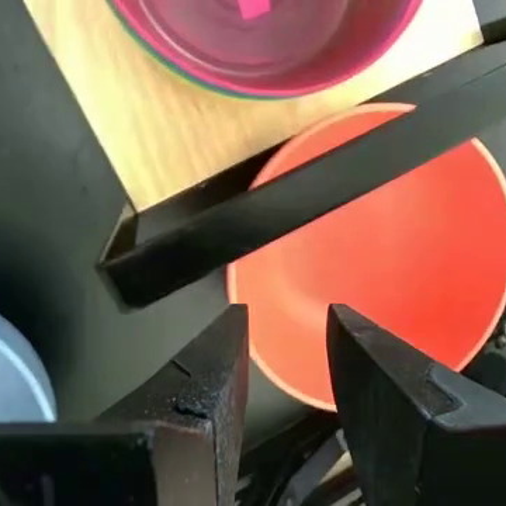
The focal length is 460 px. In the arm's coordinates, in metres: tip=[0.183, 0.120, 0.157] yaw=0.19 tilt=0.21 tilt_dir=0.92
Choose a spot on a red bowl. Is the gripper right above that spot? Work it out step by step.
Red bowl: pixel (405, 255)
Spot straight below the gripper: (226, 221)
Error right in the picture ≈ 0.112 m
Error up in the picture ≈ -0.023 m
Picture right, in the arm's axes = (cos(yaw), sin(yaw)) = (cos(0.19), sin(0.19)) = (0.982, 0.189)
Picture up, in the arm's axes = (-sin(yaw), cos(yaw)) = (-0.189, 0.982)
Move = error right × picture right + error up × picture up = 0.112 × (0.982, 0.189) + (-0.023) × (-0.189, 0.982) = (0.114, -0.001) m
Goal = tip + move = (0.183, 0.120) + (0.114, -0.001) = (0.297, 0.119) m
Length of the move = √(0.114² + (-0.001)²) = 0.114 m
Lined up (within 0.02 m)? 0.114 ≥ 0.02, so no
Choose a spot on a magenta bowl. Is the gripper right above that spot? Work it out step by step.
Magenta bowl: pixel (259, 48)
Spot straight below the gripper: (226, 221)
Error right in the picture ≈ 0.017 m
Error up in the picture ≈ 0.092 m
Picture right, in the arm's axes = (cos(yaw), sin(yaw)) = (cos(0.19), sin(0.19)) = (0.982, 0.189)
Picture up, in the arm's axes = (-sin(yaw), cos(yaw)) = (-0.189, 0.982)
Move = error right × picture right + error up × picture up = 0.017 × (0.982, 0.189) + 0.092 × (-0.189, 0.982) = (-0.001, 0.094) m
Goal = tip + move = (0.183, 0.120) + (-0.001, 0.094) = (0.182, 0.214) m
Length of the move = √((-0.001)² + 0.094²) = 0.094 m
Lined up (within 0.02 m)? 0.094 ≥ 0.02, so no
